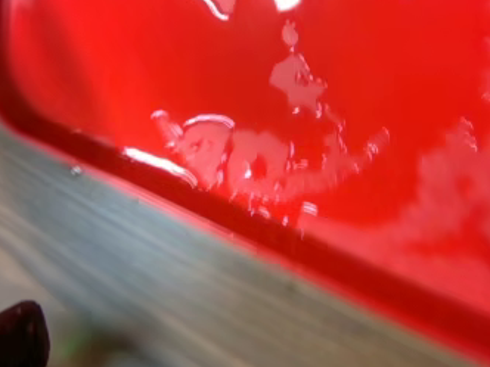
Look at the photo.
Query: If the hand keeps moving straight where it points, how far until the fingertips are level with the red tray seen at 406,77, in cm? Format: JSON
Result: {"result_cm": 12.7}
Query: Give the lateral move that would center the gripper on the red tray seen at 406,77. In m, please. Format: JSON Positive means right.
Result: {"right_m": 0.055}
